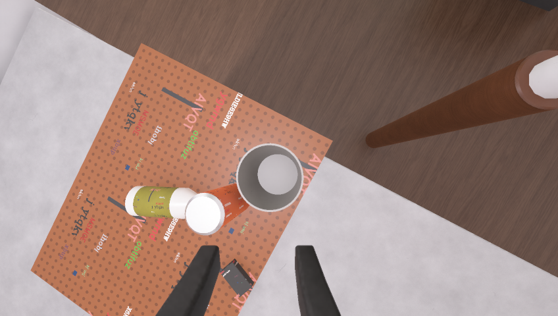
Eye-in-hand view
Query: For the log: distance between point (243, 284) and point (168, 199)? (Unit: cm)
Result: 19.6
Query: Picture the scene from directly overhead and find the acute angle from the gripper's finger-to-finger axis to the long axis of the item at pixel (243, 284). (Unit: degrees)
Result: 48
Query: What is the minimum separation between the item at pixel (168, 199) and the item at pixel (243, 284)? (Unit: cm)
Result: 9.6
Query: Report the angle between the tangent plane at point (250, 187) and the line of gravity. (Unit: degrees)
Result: 7
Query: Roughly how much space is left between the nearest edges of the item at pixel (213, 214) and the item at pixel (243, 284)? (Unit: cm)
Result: 8.4
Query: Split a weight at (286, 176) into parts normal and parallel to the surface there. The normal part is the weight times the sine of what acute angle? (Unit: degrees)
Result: 90
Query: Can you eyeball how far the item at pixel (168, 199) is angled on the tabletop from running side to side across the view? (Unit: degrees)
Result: 1
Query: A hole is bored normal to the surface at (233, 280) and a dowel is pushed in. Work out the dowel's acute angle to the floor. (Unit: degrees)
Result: 90
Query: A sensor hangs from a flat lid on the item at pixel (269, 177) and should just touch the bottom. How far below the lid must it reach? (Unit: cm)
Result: 8.3
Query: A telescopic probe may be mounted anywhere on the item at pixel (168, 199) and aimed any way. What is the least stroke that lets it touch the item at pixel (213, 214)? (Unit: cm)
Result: 1.7
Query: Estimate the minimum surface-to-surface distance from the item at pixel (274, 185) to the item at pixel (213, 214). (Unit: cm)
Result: 1.1
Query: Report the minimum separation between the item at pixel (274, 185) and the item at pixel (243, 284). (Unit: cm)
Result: 13.1
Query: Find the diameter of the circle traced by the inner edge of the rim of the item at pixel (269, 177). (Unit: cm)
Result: 9.1
